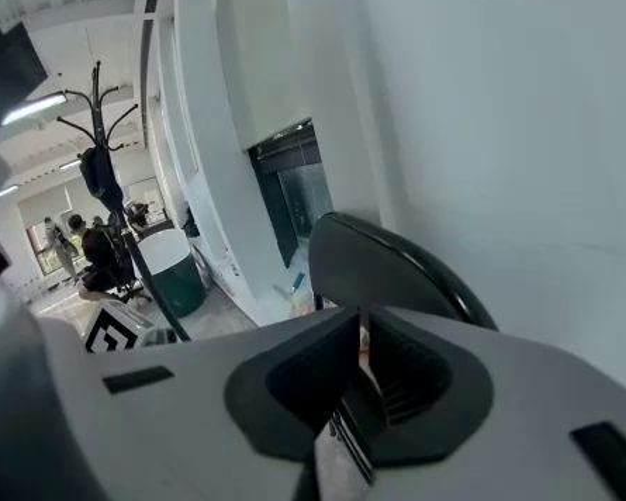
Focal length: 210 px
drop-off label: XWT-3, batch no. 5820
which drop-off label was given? The drop-off label is XWT-3.
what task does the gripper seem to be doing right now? No clear task, nothing visibly being handled
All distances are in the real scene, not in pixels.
what is distance between the spot at (248, 213) and the spot at (339, 21) 94.8 cm
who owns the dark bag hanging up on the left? Can't tell from the photo
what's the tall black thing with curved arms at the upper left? A coat rack
Could you tell me how far apart the chair at pixel (393, 263) and the spot at (266, 261) really are? 101.9 cm
